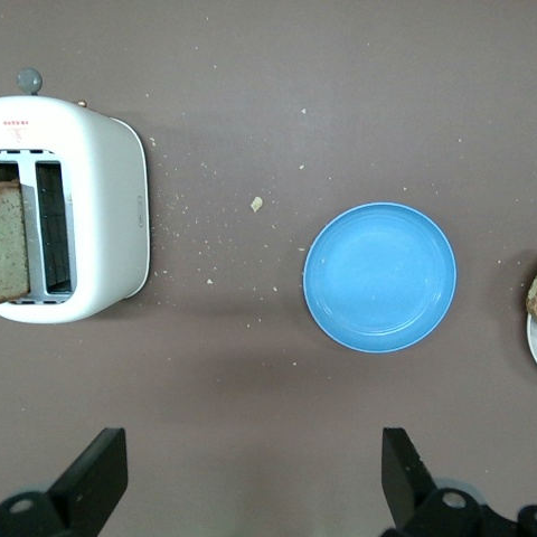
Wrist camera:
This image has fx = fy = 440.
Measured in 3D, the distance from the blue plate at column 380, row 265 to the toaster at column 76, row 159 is 37.9 centimetres.
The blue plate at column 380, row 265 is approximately 19.8 centimetres in width.
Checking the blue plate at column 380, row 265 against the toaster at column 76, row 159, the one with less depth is the toaster.
